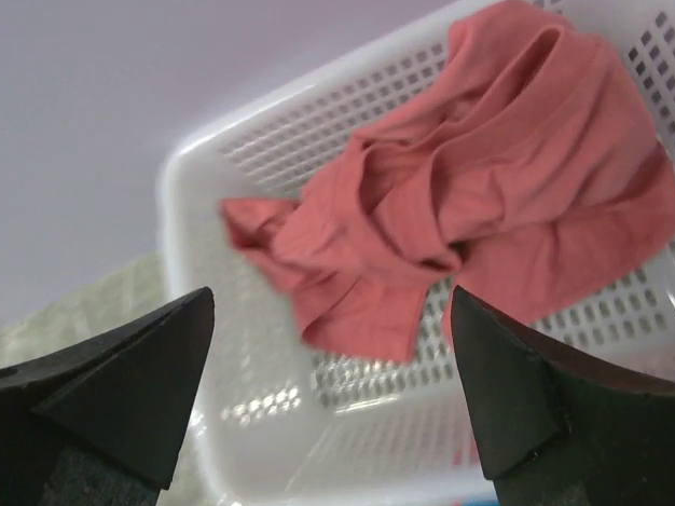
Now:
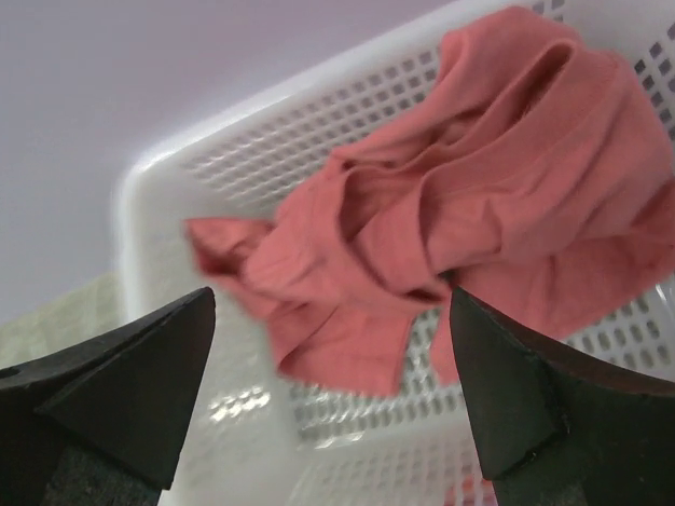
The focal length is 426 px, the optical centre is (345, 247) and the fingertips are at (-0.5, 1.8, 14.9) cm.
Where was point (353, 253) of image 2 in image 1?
[372, 224]
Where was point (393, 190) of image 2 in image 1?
[407, 166]
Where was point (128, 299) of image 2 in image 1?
[171, 273]
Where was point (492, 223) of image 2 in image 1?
[496, 193]
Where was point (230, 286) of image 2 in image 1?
[259, 260]
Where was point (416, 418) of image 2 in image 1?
[429, 383]
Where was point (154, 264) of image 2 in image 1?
[194, 240]
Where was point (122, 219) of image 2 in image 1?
[165, 198]
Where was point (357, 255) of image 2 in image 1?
[375, 226]
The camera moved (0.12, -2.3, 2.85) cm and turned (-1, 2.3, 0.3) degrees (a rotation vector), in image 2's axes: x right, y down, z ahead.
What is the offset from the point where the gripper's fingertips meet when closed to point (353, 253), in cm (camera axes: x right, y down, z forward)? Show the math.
Same point in image 1: (372, 224)
Lens distortion: small
Corrected for the turn = (372, 224) rotated by (1, -2.3, -0.3) degrees = (355, 216)
Parallax in y = 216 - 253 = -37 px
Pixels from centre = 216 - 247 = -31 px
Depth = (focal length · move down - pixels from centre · move ahead) / parallax = (426 · (-2.3) - (-31) · 2.85) / (-37) = (-979.8 - (-88.35)) / (-37) = -891.45 / (-37) = 24.1 cm
Right of the camera = (x - centre x) · depth / focal length = (353 - 345) · 24.1 / 426 = 0.5 cm
Down from the camera = (y - centre y) · depth / focal length = (253 - 247) · 24.1 / 426 = 0.3 cm
From the fingertips = (right, down, depth) - fingertips = (0.5, 0.3, 24.1) - (-0.5, 1.8, 14.9) = (1.0, -1.5, 9.2) cm
Between the fingers? no
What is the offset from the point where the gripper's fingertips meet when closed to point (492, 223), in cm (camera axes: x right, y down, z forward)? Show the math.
Same point in image 1: (496, 193)
Lens distortion: small
Corrected for the turn = (496, 193) rotated by (1, -2.3, -0.3) degrees = (477, 185)
Parallax in y = 185 - 223 = -38 px
Pixels from centre = 185 - 247 = -62 px
Depth = (focal length · move down - pixels from centre · move ahead) / parallax = (426 · (-2.3) - (-62) · 2.85) / (-38) = (-979.8 - (-176.7)) / (-38) = -803.1 / (-38) = 21.1 cm
Right of the camera = (x - centre x) · depth / focal length = (492 - 345) · 21.1 / 426 = 7.3 cm
Down from the camera = (y - centre y) · depth / focal length = (223 - 247) · 21.1 / 426 = -1.2 cm
From the fingertips = (right, down, depth) - fingertips = (7.3, -1.2, 21.1) - (-0.5, 1.8, 14.9) = (7.8, -3.0, 6.2) cm
Between the fingers? no
